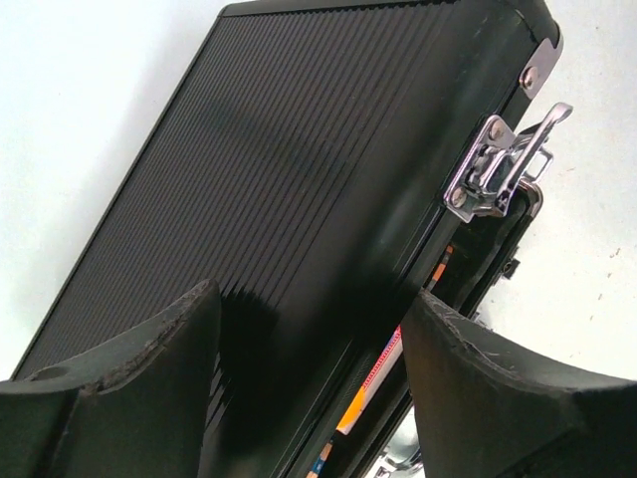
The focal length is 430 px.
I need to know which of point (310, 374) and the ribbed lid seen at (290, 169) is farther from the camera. the ribbed lid seen at (290, 169)
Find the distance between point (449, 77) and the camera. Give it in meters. 0.116 m
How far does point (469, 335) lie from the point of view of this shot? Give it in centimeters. 9.5 cm
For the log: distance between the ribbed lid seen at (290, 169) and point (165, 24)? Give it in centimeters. 25.4 cm
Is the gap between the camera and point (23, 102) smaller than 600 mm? yes
